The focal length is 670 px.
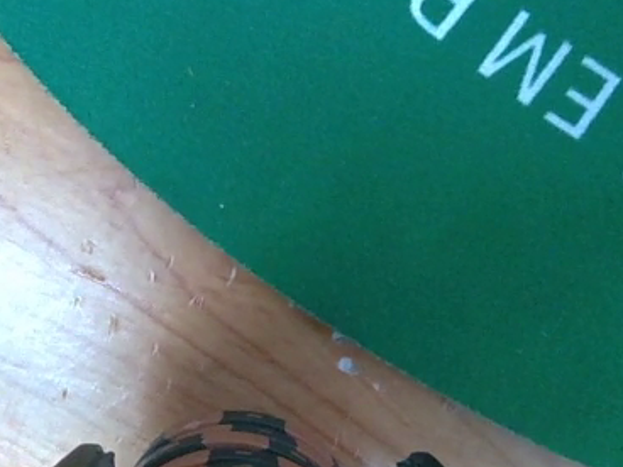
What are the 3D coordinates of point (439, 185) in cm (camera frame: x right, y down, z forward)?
(1.9, -0.7, 10.1)

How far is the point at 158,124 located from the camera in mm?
98

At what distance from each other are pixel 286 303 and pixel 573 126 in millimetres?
50

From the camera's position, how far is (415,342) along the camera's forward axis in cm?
10.5

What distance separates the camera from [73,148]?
0.100m

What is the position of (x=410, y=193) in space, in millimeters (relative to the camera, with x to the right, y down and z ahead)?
(15, -6, 101)

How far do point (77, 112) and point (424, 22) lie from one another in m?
0.052

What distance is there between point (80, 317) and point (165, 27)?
0.156ft

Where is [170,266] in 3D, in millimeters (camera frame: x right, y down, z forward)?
(-23, 5, 104)

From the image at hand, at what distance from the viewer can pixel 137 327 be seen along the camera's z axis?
0.347 ft

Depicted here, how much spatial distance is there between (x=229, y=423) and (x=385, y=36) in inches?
2.51

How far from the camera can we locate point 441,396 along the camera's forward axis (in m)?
0.110

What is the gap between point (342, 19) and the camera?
96 millimetres

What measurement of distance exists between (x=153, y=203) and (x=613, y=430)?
0.268 feet

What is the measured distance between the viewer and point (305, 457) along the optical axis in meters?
0.103

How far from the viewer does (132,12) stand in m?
0.095

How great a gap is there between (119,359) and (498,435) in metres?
0.064

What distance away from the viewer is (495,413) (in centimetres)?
10.8
